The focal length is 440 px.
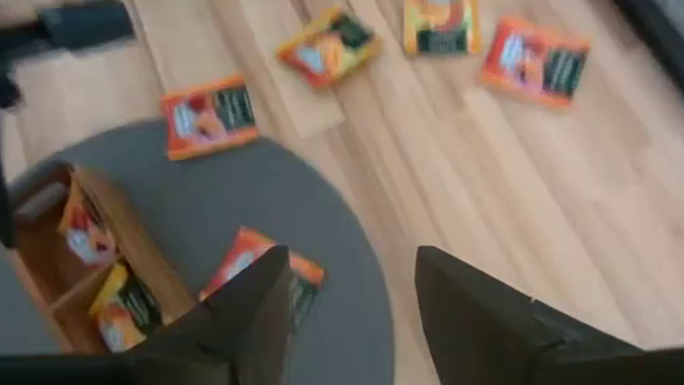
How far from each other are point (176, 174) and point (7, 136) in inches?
6.70

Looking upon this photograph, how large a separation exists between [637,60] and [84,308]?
476mm

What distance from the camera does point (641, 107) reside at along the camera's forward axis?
36.5 centimetres

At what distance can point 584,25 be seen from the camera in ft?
1.263

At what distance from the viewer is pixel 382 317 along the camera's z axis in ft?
1.079

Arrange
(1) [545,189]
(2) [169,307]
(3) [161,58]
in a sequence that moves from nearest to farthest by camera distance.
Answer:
(2) [169,307] < (1) [545,189] < (3) [161,58]

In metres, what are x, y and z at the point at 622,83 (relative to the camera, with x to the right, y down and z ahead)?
(0.229, -0.089, 0.371)

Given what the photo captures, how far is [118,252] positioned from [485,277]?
28.7cm

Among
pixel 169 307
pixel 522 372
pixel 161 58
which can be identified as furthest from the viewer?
pixel 161 58

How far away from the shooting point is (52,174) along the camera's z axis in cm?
29.9

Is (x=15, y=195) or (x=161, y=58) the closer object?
(x=15, y=195)

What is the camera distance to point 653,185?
0.349 metres

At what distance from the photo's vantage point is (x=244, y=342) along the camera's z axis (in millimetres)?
61

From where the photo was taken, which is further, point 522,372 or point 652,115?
point 652,115

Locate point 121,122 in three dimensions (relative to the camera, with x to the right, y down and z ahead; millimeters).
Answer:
(-196, -62, 377)

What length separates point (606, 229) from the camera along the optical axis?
1.123ft

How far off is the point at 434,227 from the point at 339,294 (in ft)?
0.296

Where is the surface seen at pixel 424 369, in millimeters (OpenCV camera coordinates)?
(59, 128, 322)

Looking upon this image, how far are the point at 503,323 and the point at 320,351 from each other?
275 millimetres

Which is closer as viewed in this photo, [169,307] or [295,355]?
[169,307]

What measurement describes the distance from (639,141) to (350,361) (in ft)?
0.931

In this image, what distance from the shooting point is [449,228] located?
346mm

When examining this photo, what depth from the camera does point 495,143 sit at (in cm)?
36.2
